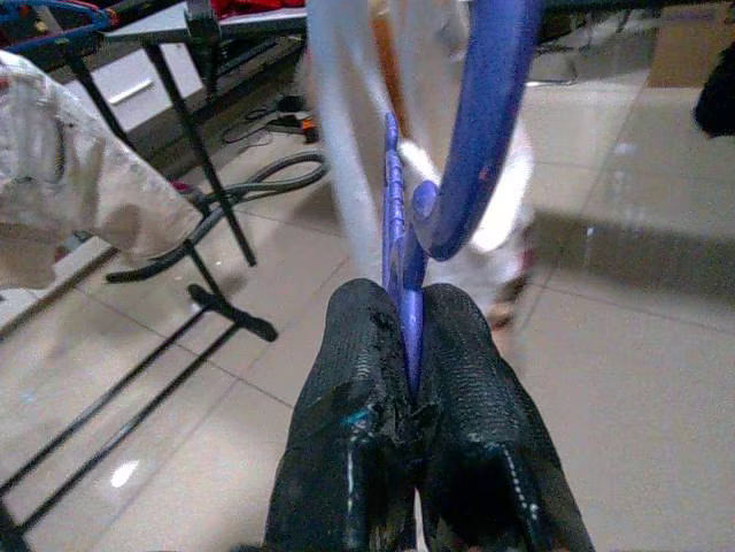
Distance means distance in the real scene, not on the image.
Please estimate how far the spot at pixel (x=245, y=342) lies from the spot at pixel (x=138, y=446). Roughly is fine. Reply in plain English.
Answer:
Approximately 32 cm.
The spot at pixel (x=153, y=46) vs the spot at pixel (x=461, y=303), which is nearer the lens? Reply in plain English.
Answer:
The spot at pixel (x=461, y=303), I think.
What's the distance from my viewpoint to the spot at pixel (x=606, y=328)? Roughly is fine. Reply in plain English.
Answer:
Depth: 94 cm.
